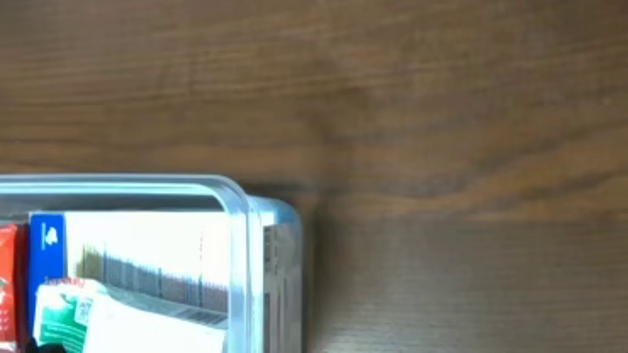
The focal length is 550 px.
Comparing how far pixel (155, 123) and pixel (620, 231) are from the camera, the nearer is pixel (620, 231).
Comparing how far pixel (53, 279) and pixel (460, 238) are from the camera, the nearer is pixel (460, 238).
As the crow flies, pixel (155, 123) to pixel (78, 280) is 11.1 centimetres.
